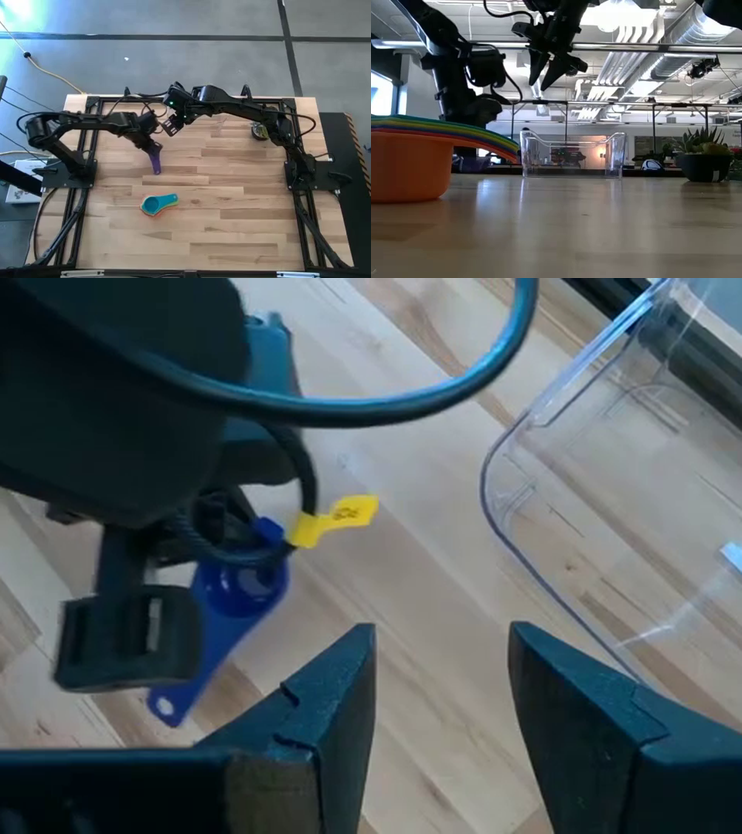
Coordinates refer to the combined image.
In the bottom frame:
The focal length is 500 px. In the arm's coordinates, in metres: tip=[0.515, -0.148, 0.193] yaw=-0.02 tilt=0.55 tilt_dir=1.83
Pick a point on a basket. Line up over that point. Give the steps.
Basket: at (671, 510)
Going straight down, the gripper lands at: (470, 643)
Error right in the image ≈ 0.118 m
Error up in the image ≈ 0.077 m
Image right, in the arm's axes = (cos(yaw), sin(yaw)) = (cos(-0.02), sin(-0.02)) = (1.000, -0.020)
Image up, in the arm's axes = (-sin(yaw), cos(yaw)) = (0.020, 1.000)
Move = error right × image right + error up × image up = 0.118 × (1.000, -0.020) + 0.077 × (0.020, 1.000) = (0.120, 0.075) m
Target = tip + move = (0.515, -0.148) + (0.120, 0.075) = (0.635, -0.073) m
Length of the move = √(0.120² + 0.075²) = 0.142 m
Lined up before moving (within 0.02 m)? 0.142 ≥ 0.02, so no
